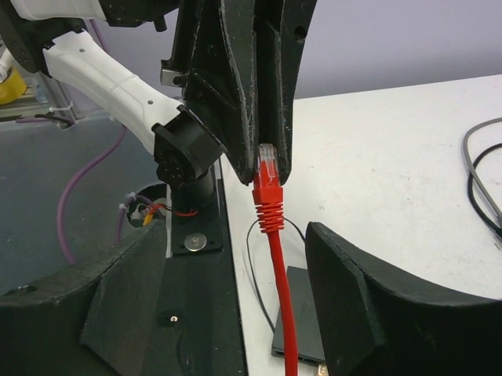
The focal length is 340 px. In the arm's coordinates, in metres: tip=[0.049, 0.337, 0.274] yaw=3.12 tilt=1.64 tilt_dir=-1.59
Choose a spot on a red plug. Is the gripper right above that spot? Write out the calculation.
Red plug: pixel (268, 193)
Spot straight below the gripper: below the image
Error right in the image ≈ 0.016 m
Error up in the image ≈ 0.021 m
Image right, in the arm's axes = (cos(yaw), sin(yaw)) = (cos(3.12), sin(3.12)) = (-1.000, 0.022)
Image up, in the arm's axes = (-sin(yaw), cos(yaw)) = (-0.022, -1.000)
Move = error right · image right + error up · image up = 0.016 · (-1.000, 0.022) + 0.021 · (-0.022, -1.000) = (-0.016, -0.021) m
Goal = tip + move = (0.049, 0.337) + (-0.016, -0.021) = (0.033, 0.316) m
Length of the move = √((-0.016)² + (-0.021)²) = 0.026 m
Lined up (within 0.02 m)? 0.026 ≥ 0.02, so no
